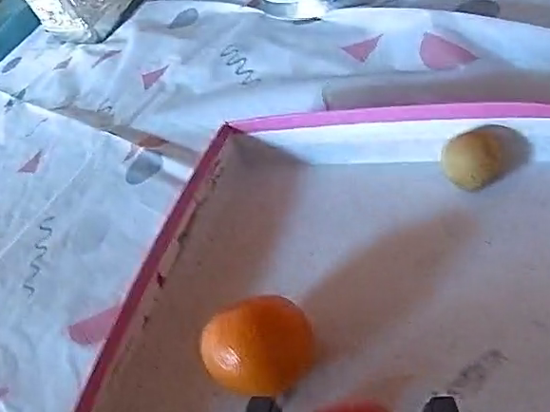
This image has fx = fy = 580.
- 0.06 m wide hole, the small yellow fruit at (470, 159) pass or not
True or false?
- true
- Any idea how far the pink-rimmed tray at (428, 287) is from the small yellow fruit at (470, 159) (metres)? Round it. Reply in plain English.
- approx 0.06 m
